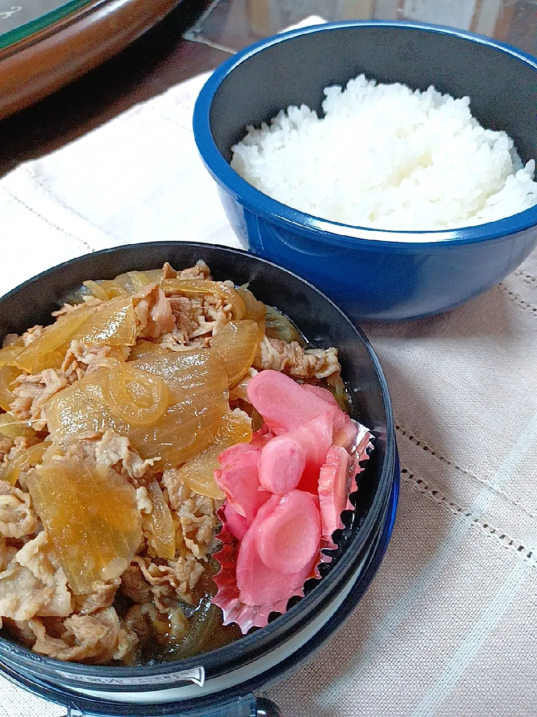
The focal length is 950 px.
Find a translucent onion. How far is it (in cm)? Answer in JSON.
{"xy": [171, 427], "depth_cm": 28.8}
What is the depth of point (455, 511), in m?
0.333
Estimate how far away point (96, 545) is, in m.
0.269
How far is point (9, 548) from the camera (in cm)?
27.1
